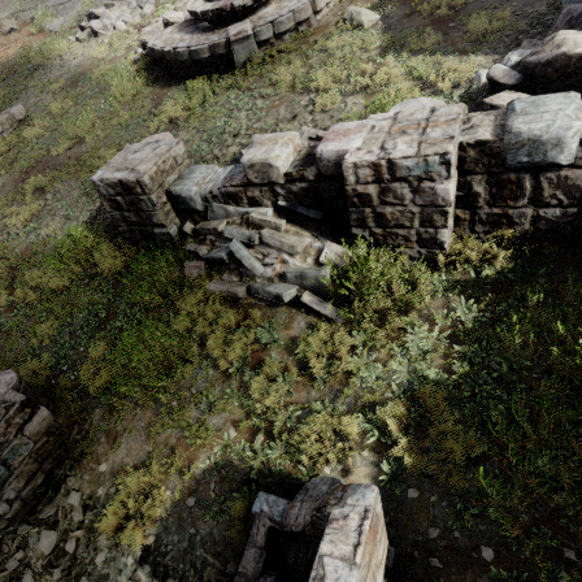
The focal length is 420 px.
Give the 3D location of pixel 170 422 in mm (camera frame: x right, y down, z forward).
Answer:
(-1616, 1772, 5302)

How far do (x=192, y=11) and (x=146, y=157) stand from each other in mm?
7827

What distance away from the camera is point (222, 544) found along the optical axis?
4400 millimetres

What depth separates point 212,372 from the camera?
19.3 ft

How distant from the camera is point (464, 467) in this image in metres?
4.38

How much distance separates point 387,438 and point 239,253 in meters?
3.46

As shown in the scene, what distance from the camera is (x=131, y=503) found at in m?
4.75

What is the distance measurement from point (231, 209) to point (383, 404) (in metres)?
4.01

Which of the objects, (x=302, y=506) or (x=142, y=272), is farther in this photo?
(x=142, y=272)

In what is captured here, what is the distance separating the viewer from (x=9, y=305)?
27.3 ft

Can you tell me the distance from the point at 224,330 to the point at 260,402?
1.39 meters

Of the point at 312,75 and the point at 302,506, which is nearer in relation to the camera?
the point at 302,506

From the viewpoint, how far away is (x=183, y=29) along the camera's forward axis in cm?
1351

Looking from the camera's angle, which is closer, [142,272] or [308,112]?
[142,272]

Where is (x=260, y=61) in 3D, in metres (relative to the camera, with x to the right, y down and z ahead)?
(-0.88, -6.03, 11.53)

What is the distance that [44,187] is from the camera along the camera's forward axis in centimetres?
1100

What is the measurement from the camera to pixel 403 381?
5.05 meters

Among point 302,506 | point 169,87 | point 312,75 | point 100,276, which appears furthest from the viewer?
point 169,87

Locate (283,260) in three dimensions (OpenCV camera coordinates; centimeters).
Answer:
(-14, -44, 642)

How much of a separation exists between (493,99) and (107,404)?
7278 mm

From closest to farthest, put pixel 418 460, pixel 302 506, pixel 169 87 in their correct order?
1. pixel 302 506
2. pixel 418 460
3. pixel 169 87

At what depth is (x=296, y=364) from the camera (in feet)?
18.4

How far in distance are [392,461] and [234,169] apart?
5193mm
